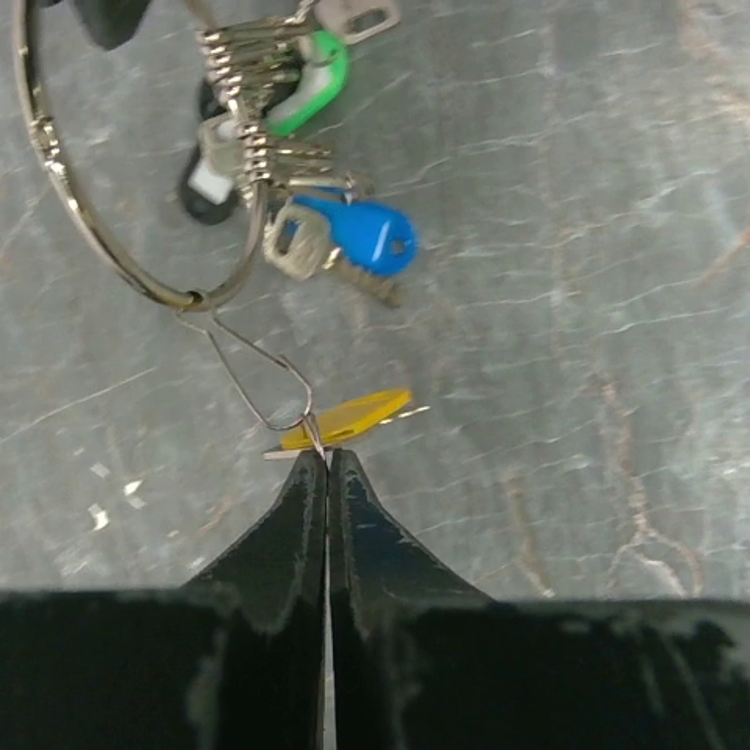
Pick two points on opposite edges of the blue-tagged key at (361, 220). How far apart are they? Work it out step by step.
True size ≈ 1.8 cm
Edges: (338, 244), (379, 203)
Apparent size = √((379 − 338)² + (244 − 203)²) = 58 px
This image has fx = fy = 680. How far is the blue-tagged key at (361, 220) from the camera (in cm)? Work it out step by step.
Distance from the camera = focal length × true size ÷ apparent size = 680 × 1.8 ÷ 58 = 21.1 cm
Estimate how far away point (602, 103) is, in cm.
19.9
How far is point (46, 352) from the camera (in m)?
0.293
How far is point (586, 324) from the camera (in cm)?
21.1
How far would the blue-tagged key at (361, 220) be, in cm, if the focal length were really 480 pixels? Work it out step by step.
Distance from the camera = focal length × true size ÷ apparent size = 480 × 1.8 ÷ 58 = 14.9 cm
